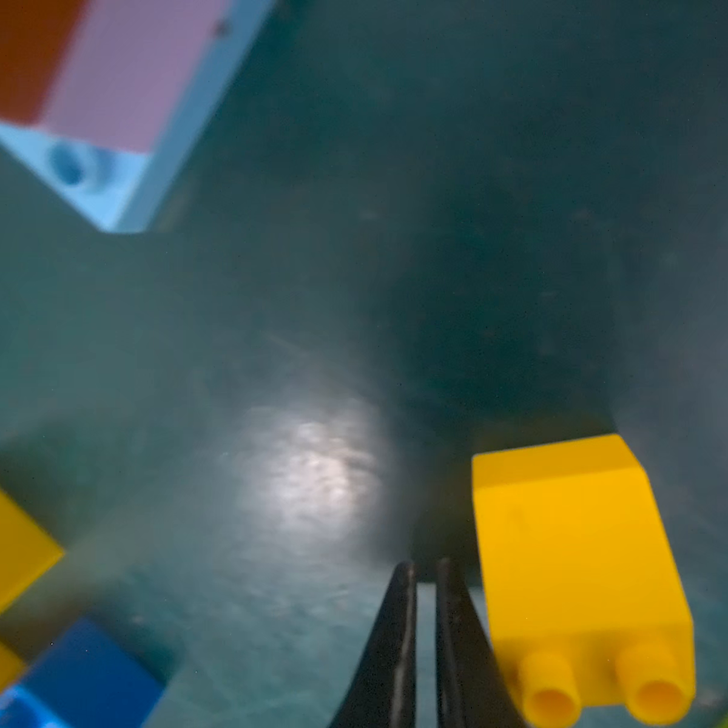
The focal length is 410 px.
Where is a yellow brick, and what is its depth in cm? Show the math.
Position in the image: (590, 623)
Edge pixels: (486, 601), (677, 574)
Apparent size = √((677 − 486)² + (601 − 574)²) = 193 px
True size ≈ 3.2 cm
Depth = focal length × true size / apparent size = 410 × 3.2 / 193 = 6.8 cm
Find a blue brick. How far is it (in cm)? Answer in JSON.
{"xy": [85, 686], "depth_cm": 10.7}
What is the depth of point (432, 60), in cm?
7.2
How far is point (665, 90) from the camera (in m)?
0.07
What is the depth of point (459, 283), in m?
0.08
